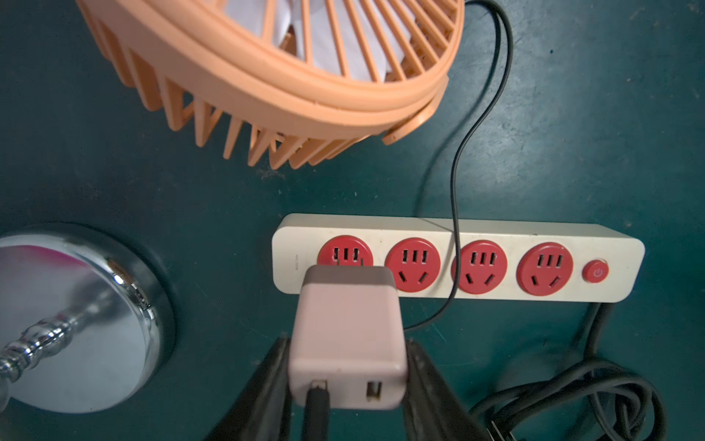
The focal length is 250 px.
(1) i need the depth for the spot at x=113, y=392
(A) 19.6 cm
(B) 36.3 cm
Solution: A
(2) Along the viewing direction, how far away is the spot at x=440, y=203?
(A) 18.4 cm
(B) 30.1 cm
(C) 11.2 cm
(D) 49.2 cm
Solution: A
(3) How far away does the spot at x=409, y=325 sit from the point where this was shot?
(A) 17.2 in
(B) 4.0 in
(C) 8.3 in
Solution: C
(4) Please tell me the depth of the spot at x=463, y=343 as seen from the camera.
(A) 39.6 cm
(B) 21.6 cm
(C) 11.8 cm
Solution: B
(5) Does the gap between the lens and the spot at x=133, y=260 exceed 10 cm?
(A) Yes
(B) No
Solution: A
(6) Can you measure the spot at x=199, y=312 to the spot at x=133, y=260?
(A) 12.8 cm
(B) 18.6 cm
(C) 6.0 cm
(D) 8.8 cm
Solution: C
